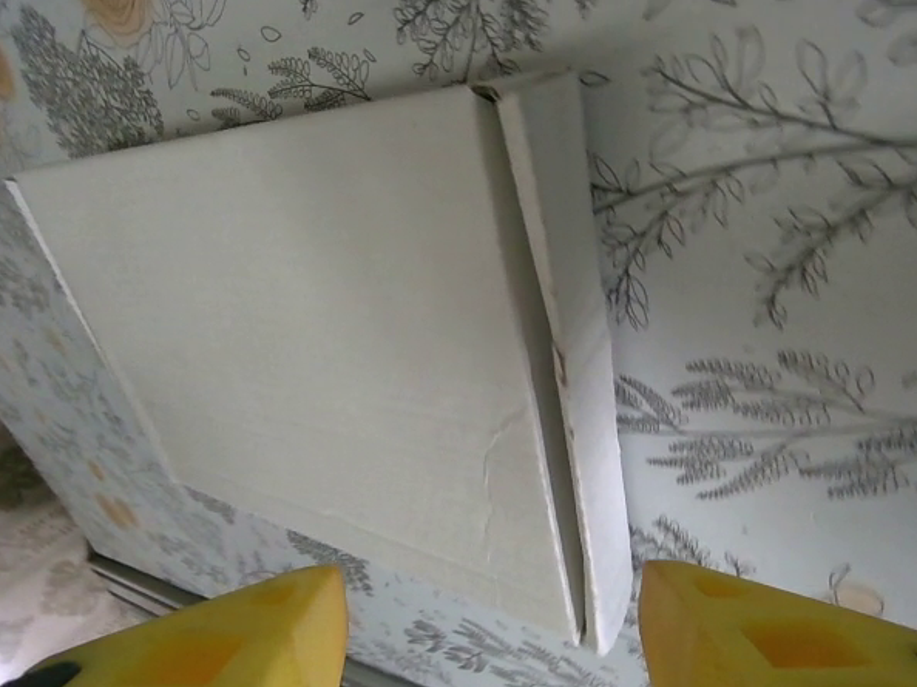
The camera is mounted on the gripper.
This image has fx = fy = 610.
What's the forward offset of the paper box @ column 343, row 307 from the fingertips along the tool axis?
6 cm
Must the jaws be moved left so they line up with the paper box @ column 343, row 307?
Yes
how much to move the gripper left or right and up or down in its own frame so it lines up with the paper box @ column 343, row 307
Left 3 cm, up 3 cm
